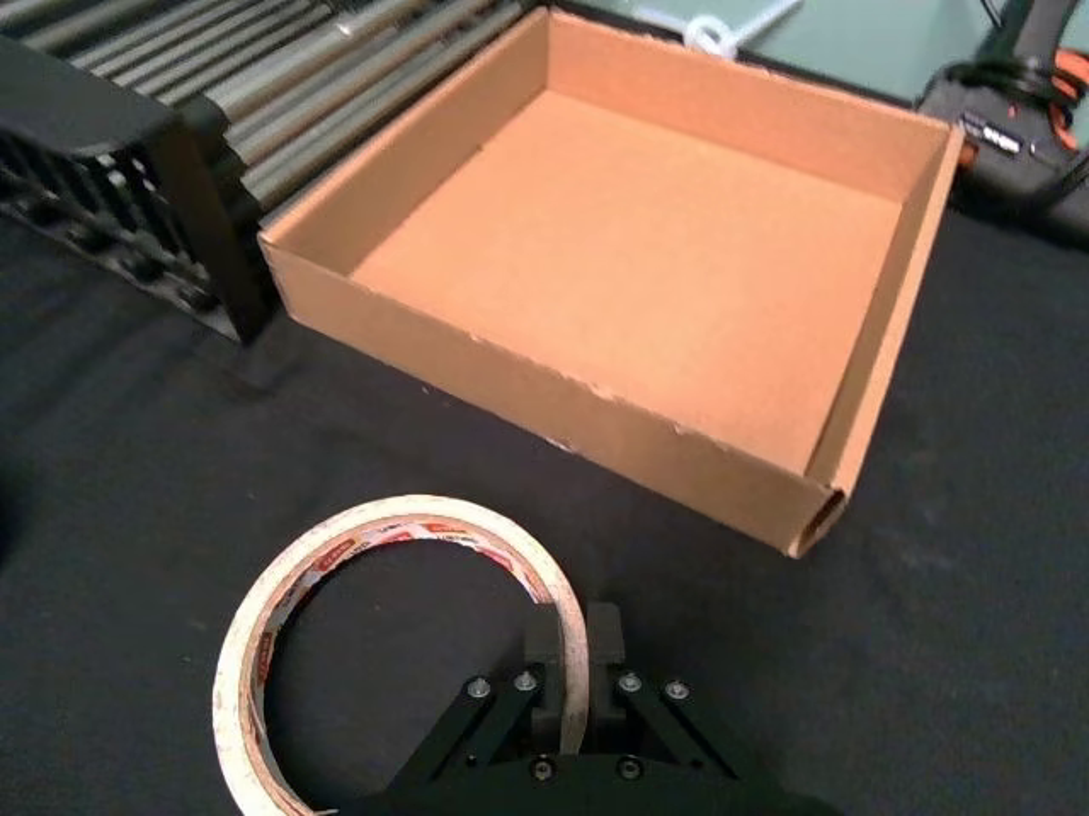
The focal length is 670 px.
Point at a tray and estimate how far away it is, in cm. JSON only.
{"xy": [649, 255], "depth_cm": 27.7}
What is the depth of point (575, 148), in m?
0.321
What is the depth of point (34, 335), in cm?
24.8
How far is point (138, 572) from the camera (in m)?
0.194
